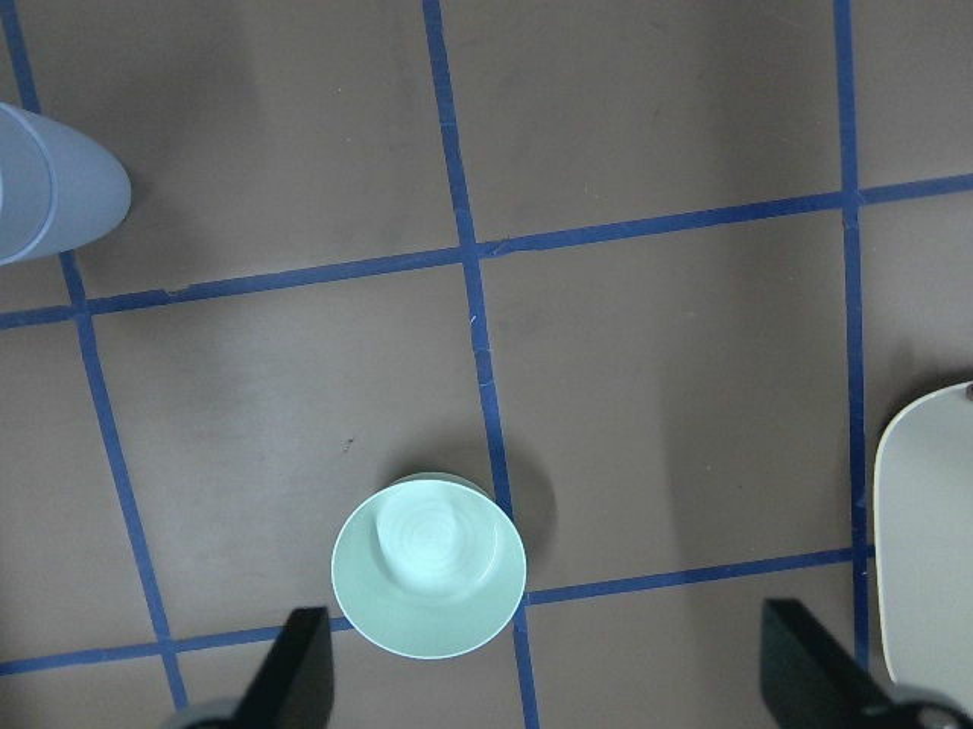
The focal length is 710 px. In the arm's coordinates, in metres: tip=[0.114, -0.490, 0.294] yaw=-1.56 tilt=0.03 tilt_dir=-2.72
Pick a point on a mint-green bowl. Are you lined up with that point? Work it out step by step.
Mint-green bowl: pixel (427, 561)
Where the gripper would land: (503, 390)
Gap right in the picture ≈ -0.053 m
Gap up in the picture ≈ -0.117 m
Picture right, in the arm's axes = (cos(yaw), sin(yaw)) = (cos(-1.56), sin(-1.56)) = (0.011, -1.000)
Picture up, in the arm's axes = (-sin(yaw), cos(yaw)) = (1.000, 0.011)
Move = gap right × picture right + gap up × picture up = -0.053 × (0.011, -1.000) + (-0.117) × (1.000, 0.011) = (-0.118, 0.052) m
New position = tip + move = (0.114, -0.490) + (-0.118, 0.052) = (-0.004, -0.438) m
Length of the move = √((-0.118)² + 0.052²) = 0.129 m
Lined up (within 0.02 m)? 0.129 ≥ 0.02, so no
